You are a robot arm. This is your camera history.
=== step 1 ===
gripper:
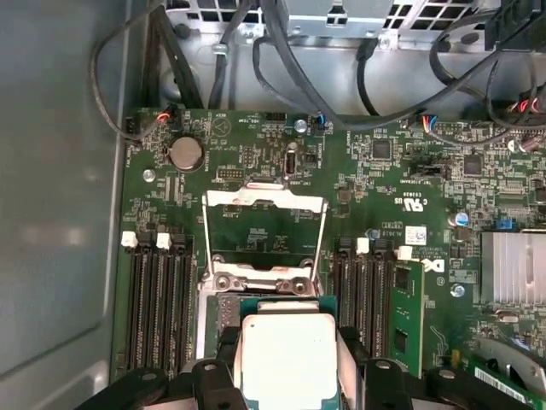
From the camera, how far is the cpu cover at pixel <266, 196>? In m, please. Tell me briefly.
Approximately 0.210 m.
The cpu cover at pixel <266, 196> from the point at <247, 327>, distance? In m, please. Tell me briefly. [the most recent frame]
Around 0.084 m.
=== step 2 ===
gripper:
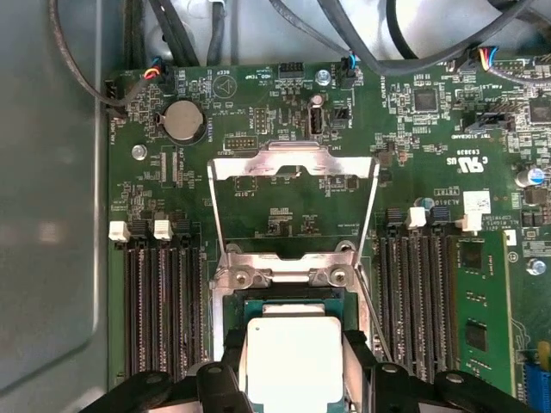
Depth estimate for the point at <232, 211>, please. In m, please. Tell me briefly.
Close to 0.170 m.
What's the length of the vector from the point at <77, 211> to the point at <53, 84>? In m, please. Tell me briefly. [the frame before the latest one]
About 0.061 m, straight-line.
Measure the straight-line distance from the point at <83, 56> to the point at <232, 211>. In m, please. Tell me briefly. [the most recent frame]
They're about 0.100 m apart.
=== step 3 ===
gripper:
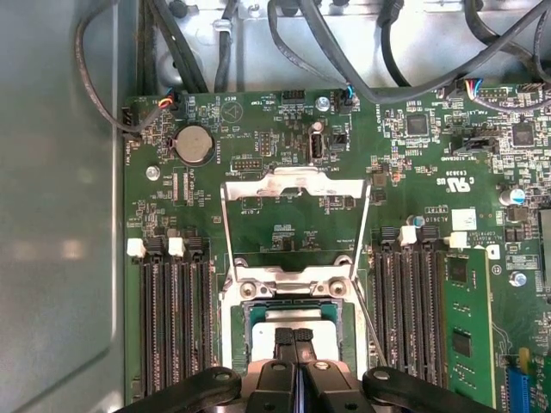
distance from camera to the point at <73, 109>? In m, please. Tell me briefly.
About 0.147 m from the camera.
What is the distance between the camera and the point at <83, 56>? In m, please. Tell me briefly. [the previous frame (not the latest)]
Around 0.157 m.
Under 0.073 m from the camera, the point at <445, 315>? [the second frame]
No.
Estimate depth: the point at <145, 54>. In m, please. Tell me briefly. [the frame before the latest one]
0.193 m from the camera.
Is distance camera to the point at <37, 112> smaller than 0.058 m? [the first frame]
No.
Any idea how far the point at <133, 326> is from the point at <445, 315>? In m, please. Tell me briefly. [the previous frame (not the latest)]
Around 0.150 m, point to point.
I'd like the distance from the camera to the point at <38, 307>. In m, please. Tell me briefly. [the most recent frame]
0.122 m from the camera.
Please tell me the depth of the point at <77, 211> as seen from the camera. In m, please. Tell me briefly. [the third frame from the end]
The point at <77, 211> sits about 0.171 m away.
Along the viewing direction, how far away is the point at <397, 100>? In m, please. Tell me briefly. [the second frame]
Looks like 0.173 m.
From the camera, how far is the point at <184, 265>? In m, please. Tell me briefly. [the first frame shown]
The point at <184, 265> sits about 0.208 m away.
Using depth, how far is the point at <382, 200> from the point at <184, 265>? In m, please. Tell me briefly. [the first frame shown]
Estimated: 0.129 m.
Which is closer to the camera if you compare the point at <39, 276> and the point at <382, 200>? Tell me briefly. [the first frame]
It's the point at <39, 276>.
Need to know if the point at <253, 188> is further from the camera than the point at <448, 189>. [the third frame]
No.
